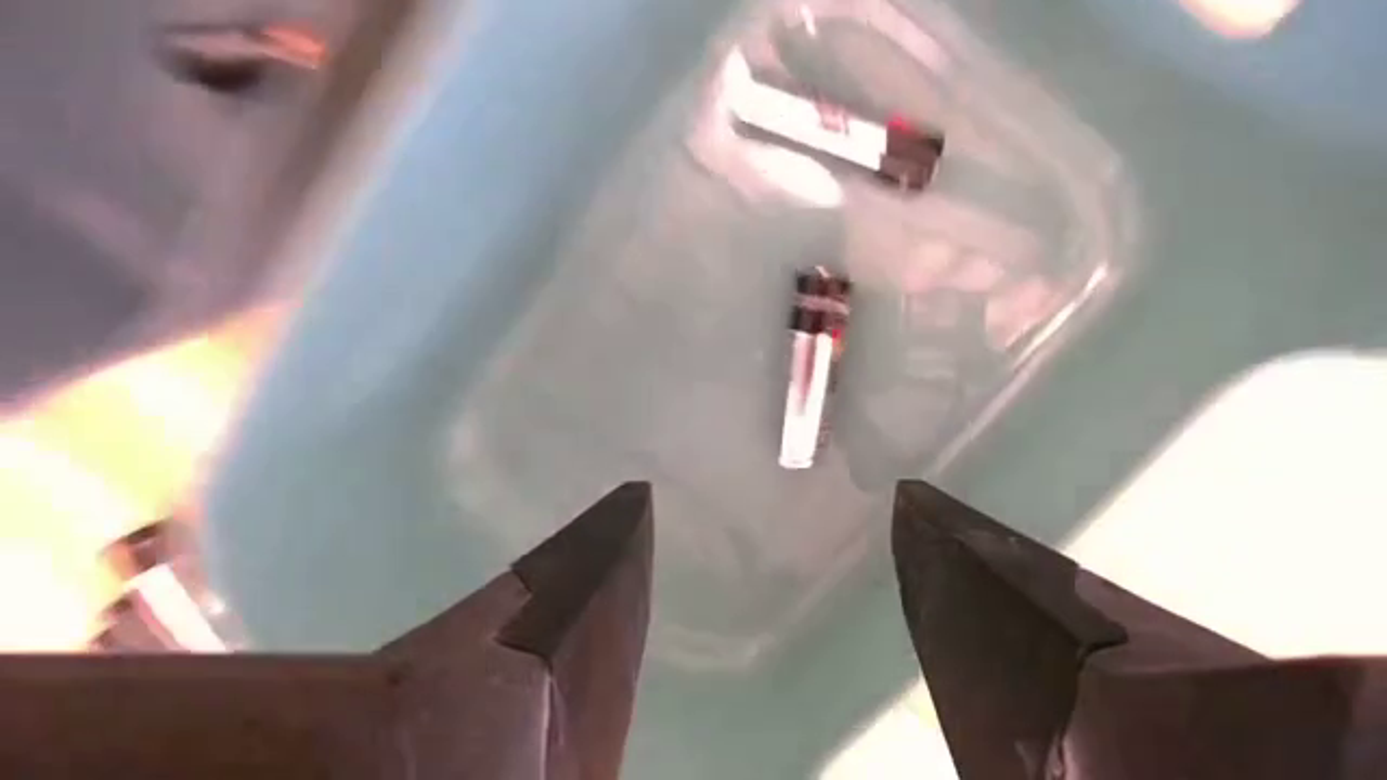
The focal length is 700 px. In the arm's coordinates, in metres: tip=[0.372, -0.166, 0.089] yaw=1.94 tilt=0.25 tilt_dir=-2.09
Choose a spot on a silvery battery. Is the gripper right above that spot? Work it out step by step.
Silvery battery: pixel (809, 371)
Where the gripper would land: (787, 417)
Gap right in the picture ~ 0.005 m
Gap up in the picture ~ 0.013 m
Picture right, in the arm's axes = (cos(yaw), sin(yaw)) = (cos(1.94), sin(1.94)) = (-0.361, 0.933)
Picture up, in the arm's axes = (-sin(yaw), cos(yaw)) = (-0.933, -0.361)
Move = gap right * picture right + gap up * picture up = 0.005 * (-0.361, 0.933) + 0.013 * (-0.933, -0.361) = (-0.014, 0.000) m
Target = tip + move = (0.372, -0.166) + (-0.014, 0.000) = (0.358, -0.166) m
Distance to move = sqrt((-0.014)**2 + 0.000**2) = 0.014 m
Lined up (within 0.02 m)? 0.014 < 0.02, so yes
